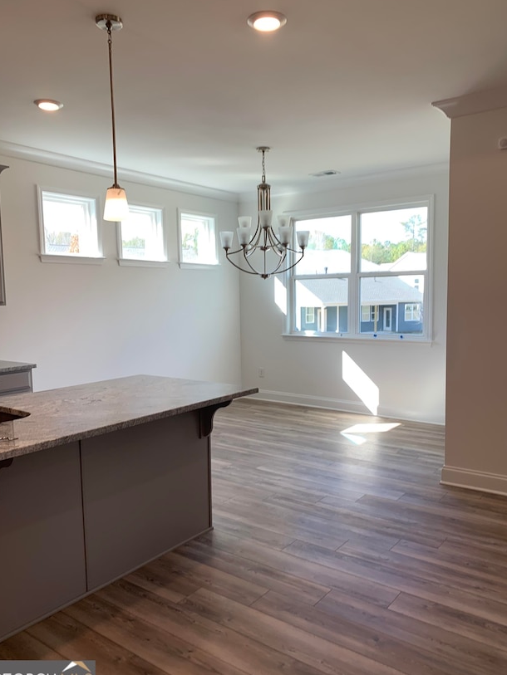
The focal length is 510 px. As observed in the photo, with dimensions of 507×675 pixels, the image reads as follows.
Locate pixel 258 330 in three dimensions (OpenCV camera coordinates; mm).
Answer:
(71, -99, 6681)

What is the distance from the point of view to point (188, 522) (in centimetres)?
293

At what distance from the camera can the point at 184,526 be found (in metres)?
2.90

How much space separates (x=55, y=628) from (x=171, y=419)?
1.09m

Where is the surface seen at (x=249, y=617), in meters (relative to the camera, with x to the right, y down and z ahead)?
(-0.02, 1.21, 2.19)

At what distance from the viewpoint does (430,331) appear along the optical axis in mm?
5338

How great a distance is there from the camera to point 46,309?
454cm

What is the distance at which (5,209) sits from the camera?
4234 millimetres

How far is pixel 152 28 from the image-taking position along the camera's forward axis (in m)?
2.40

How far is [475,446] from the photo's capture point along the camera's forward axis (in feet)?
11.5

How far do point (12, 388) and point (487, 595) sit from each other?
3256 mm

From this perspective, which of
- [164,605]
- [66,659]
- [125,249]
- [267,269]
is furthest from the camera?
[267,269]

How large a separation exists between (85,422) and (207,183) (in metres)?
4.30

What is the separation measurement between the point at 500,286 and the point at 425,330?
6.87 feet

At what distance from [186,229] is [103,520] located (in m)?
4.21

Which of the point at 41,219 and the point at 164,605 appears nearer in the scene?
the point at 164,605

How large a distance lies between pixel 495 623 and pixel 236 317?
5.04 metres

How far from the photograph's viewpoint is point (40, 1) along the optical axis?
218cm

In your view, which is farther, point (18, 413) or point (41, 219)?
point (41, 219)

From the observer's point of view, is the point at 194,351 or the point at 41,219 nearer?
the point at 41,219

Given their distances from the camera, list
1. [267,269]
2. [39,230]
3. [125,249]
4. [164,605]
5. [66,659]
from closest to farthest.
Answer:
[66,659]
[164,605]
[39,230]
[125,249]
[267,269]

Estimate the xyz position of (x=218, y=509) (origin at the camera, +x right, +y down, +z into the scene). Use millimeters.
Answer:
(-232, 1130, 3326)

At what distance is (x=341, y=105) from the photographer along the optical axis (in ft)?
11.2
